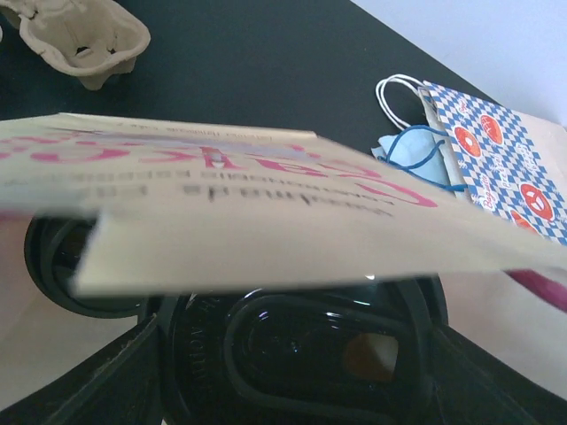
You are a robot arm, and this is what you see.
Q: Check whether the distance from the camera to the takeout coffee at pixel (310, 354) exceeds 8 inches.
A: no
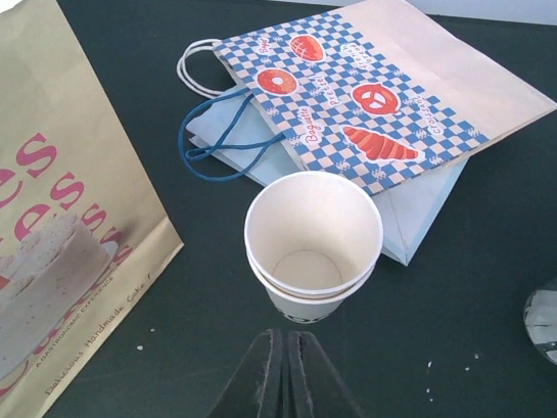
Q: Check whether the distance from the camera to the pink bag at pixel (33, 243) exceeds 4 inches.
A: yes
